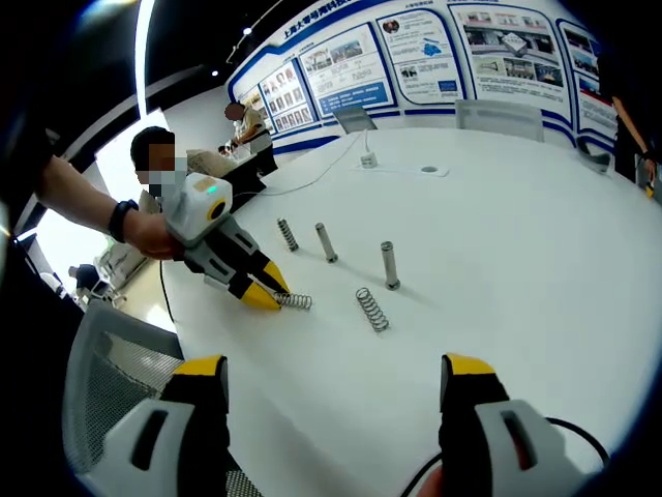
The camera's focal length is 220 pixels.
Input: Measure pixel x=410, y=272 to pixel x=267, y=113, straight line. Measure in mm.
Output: 4003 mm or so.
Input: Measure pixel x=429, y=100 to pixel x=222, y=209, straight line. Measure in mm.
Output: 2214 mm or so.
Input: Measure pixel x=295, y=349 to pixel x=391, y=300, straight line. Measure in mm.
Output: 111 mm or so.
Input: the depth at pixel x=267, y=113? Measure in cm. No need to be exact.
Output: Looks like 307 cm.
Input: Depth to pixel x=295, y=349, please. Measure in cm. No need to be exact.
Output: Roughly 20 cm from the viewpoint.
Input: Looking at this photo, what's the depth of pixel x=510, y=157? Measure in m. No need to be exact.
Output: 0.41 m.
